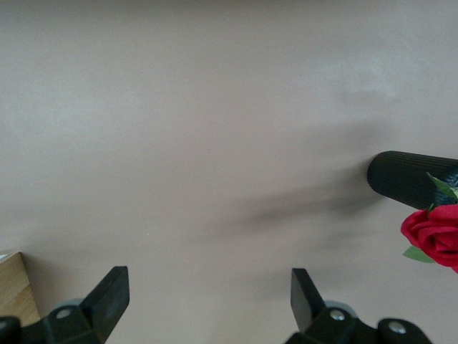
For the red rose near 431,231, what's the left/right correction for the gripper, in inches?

Should be 8 in right.

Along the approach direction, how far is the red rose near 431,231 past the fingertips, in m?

0.08 m along the approach axis.

